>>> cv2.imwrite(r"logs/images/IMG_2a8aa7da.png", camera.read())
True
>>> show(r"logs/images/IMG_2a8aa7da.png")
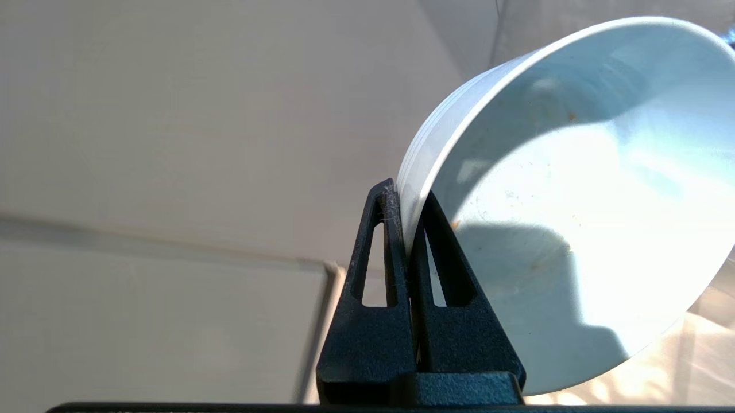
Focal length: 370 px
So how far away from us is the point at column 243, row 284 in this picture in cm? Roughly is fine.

roughly 23 cm

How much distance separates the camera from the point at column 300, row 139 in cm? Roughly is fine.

roughly 25 cm

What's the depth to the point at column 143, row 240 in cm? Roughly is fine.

roughly 17 cm

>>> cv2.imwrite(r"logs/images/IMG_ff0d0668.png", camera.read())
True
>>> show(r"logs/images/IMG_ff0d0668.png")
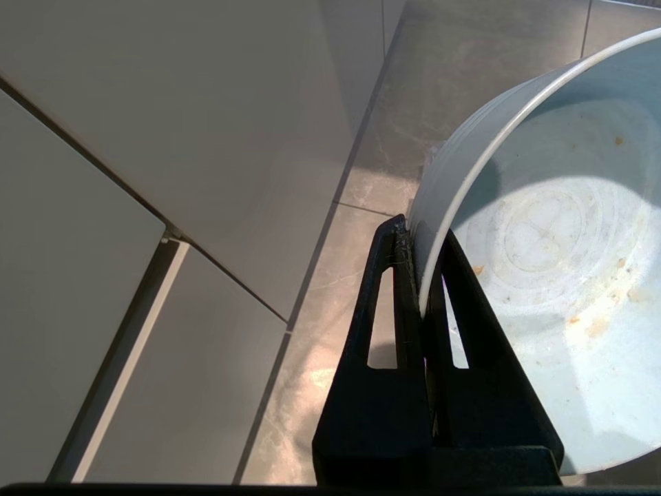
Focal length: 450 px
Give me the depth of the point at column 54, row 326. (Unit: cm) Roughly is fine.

roughly 25 cm

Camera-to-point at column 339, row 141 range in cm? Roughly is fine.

roughly 64 cm

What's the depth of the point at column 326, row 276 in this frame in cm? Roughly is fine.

roughly 76 cm

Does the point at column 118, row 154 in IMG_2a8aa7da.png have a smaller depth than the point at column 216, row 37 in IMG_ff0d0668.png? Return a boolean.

true

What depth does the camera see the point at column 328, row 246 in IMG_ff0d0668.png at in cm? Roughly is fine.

roughly 78 cm

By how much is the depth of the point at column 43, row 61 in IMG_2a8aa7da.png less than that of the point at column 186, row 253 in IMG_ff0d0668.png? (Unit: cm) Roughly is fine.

21 cm

